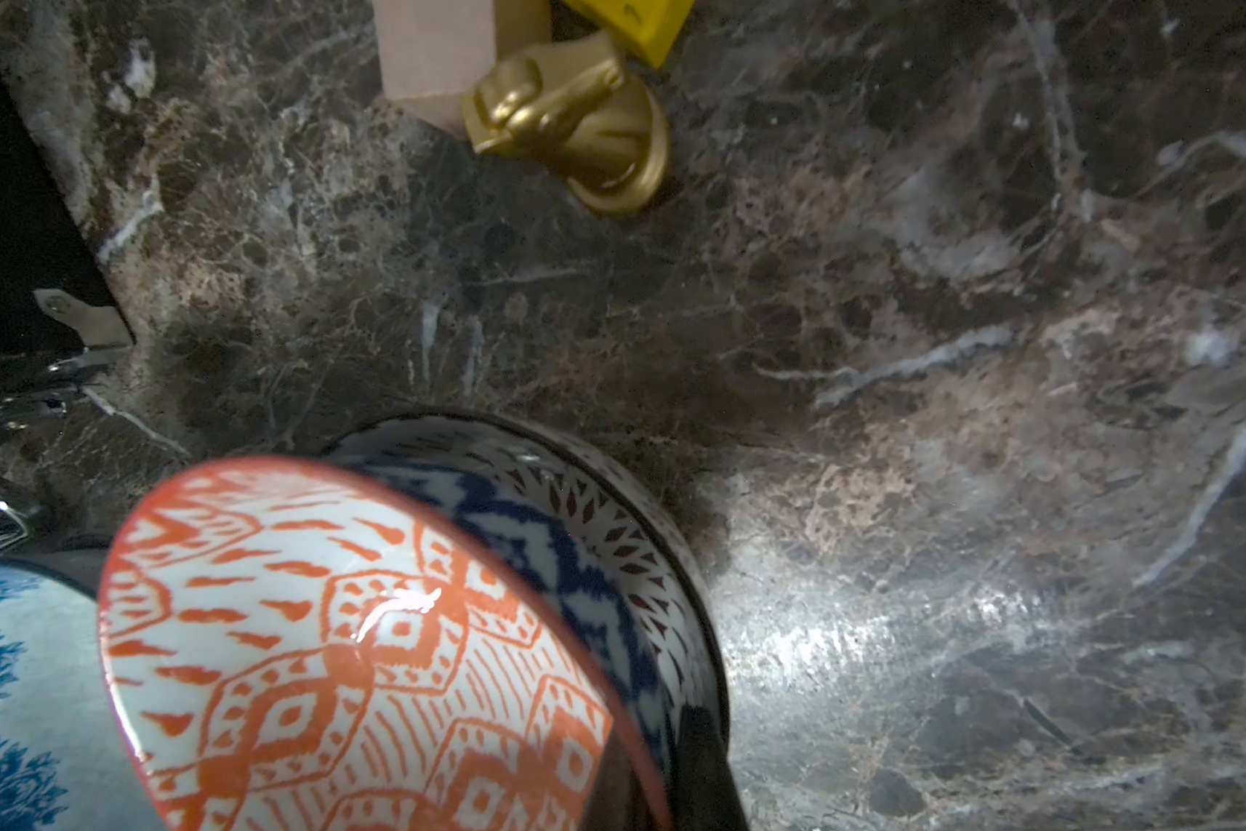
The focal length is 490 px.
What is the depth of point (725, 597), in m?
0.154
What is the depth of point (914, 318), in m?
0.124
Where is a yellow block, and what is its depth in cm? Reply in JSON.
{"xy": [641, 31], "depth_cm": 11.2}
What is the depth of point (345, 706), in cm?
12.2
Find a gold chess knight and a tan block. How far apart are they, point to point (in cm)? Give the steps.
Gold chess knight: at (558, 107), depth ≈ 9.0 cm
Tan block: at (442, 41), depth ≈ 10.8 cm
Gap across the image ≈ 3.9 cm
Depth gap = 10.8 − 9.0 = 1.8 cm
Straight-line distance = √(gap across the image² + depth gap²) = √(3.9² + 1.8²) = 4.3 cm
